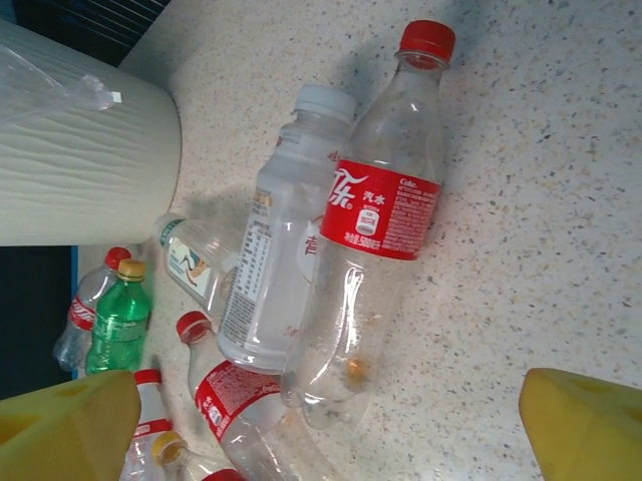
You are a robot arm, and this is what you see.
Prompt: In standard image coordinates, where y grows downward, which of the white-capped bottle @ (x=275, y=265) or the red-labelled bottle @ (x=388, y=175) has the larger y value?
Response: the white-capped bottle

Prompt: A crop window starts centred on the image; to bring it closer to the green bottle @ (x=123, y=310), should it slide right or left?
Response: left

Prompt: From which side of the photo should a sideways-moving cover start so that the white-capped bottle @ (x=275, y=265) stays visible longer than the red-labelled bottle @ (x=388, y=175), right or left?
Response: right

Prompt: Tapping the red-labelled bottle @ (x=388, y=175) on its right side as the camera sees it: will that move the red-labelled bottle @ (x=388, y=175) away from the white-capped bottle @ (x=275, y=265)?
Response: no

